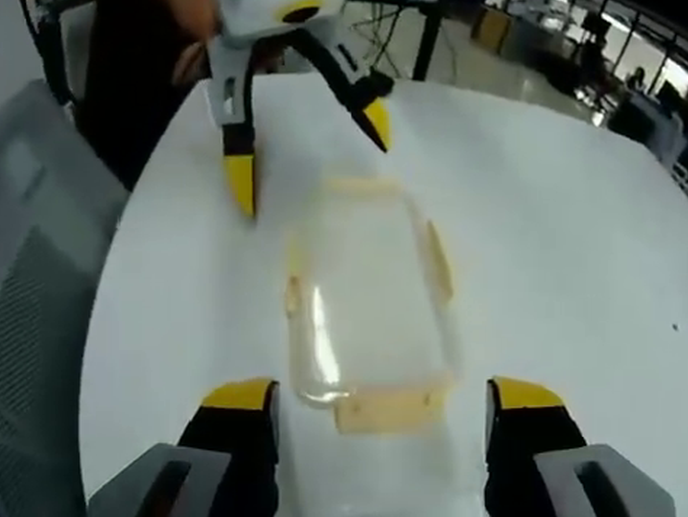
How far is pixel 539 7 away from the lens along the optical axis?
2.673 meters

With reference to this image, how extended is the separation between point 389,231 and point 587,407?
8.90 inches

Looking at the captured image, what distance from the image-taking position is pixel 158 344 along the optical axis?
0.177 meters

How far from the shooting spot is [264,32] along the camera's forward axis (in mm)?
146

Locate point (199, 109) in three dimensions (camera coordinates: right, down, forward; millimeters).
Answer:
(-200, -192, 344)

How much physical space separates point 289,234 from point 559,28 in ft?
16.504

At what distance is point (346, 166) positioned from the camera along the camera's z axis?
0.295 m

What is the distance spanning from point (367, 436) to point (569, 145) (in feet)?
1.812

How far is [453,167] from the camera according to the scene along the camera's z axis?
0.314 metres

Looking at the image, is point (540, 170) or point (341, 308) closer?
point (341, 308)

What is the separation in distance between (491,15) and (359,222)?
4.693 m

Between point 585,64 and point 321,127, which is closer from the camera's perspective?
point 321,127

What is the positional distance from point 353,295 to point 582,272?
237 millimetres

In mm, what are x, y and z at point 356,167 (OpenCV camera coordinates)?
(11, -90, 295)

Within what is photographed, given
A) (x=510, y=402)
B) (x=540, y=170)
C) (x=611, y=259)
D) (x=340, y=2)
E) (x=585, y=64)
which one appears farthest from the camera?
(x=585, y=64)

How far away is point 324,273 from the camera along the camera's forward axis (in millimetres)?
222

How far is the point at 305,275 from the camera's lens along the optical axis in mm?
220

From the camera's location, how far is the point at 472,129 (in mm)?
376

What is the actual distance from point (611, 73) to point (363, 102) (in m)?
4.805

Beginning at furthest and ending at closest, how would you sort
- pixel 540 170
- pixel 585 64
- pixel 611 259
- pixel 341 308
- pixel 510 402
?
pixel 585 64, pixel 540 170, pixel 611 259, pixel 341 308, pixel 510 402

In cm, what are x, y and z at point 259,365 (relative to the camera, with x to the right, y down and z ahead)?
(-5.4, 6.7, 18.0)

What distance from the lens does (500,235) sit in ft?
0.855

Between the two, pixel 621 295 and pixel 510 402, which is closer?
pixel 510 402
